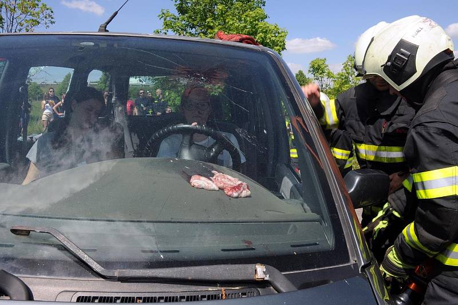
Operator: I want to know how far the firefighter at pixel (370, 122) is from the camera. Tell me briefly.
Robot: In camera coordinates, the firefighter at pixel (370, 122) has a depth of 2.79 m.
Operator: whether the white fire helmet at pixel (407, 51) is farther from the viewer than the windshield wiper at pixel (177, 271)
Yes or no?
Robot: Yes.
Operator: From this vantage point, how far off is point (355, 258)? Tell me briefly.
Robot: Point (355, 258) lies at roughly 1.67 m from the camera.
